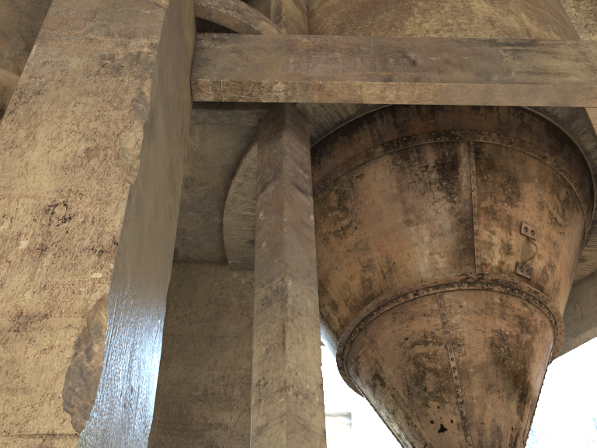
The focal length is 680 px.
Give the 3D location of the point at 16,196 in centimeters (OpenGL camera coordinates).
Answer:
(-112, 11, -276)

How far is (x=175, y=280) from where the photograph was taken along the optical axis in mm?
7176

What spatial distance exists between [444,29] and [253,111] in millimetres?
1703

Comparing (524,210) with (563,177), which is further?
(563,177)

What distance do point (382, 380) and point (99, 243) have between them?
3449 millimetres

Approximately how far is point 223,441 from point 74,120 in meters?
3.57

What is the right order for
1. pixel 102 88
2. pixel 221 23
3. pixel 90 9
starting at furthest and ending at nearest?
pixel 221 23, pixel 90 9, pixel 102 88

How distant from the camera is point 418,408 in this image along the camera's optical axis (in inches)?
204

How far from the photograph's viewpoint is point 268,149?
559 centimetres

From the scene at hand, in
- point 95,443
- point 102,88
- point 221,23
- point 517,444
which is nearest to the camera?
point 95,443

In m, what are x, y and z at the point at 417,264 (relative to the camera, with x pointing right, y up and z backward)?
(0.95, -0.33, -5.48)

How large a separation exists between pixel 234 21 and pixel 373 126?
1430mm

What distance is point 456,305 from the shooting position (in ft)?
17.4

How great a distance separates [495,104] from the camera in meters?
5.25

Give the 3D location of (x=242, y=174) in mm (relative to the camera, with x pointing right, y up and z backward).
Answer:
(-518, 451, -6452)

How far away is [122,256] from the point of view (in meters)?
2.65

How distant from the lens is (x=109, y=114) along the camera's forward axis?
3.18 metres

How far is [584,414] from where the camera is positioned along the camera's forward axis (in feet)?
157

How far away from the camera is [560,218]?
596 cm

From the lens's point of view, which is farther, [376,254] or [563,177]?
[563,177]

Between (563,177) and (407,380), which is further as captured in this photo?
(563,177)

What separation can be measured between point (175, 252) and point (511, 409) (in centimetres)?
382

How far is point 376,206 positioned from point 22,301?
12.5 ft
